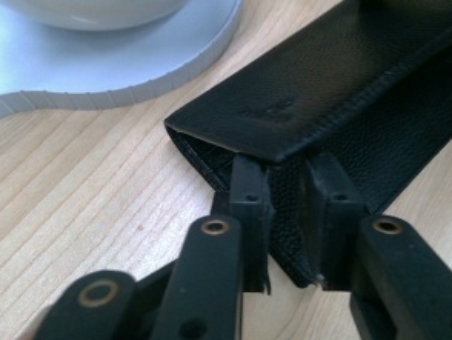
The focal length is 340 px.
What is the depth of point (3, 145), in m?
0.160
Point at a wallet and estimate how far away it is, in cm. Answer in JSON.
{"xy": [366, 90], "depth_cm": 10.0}
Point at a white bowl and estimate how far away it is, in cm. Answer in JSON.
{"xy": [93, 0], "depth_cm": 12.6}
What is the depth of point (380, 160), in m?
0.166
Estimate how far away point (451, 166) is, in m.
0.176
